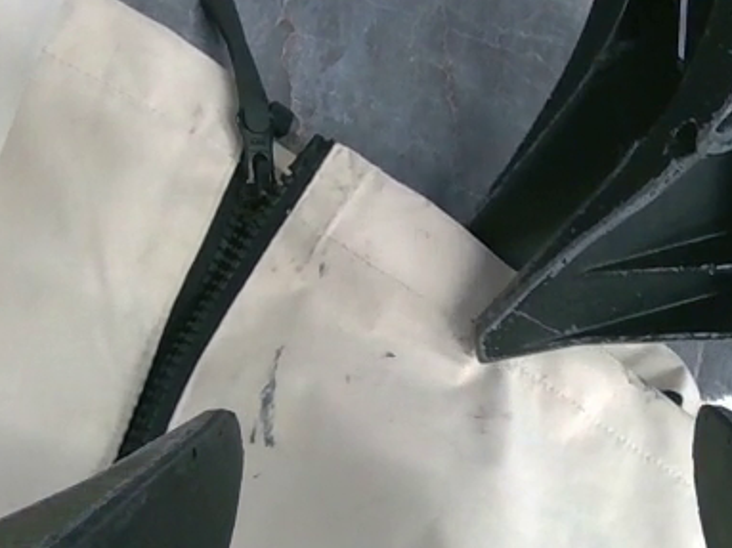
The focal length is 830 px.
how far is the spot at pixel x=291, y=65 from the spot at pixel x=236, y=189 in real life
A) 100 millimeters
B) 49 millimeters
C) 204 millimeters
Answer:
B) 49 millimeters
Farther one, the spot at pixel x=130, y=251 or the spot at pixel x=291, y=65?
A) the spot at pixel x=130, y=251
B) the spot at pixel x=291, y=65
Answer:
B) the spot at pixel x=291, y=65
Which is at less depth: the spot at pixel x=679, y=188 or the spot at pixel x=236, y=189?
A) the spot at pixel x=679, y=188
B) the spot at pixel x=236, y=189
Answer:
A) the spot at pixel x=679, y=188
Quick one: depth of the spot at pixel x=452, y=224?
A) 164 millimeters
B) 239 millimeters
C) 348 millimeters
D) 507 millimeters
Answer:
B) 239 millimeters
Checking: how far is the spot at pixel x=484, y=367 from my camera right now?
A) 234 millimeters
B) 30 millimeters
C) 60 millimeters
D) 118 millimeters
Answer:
A) 234 millimeters
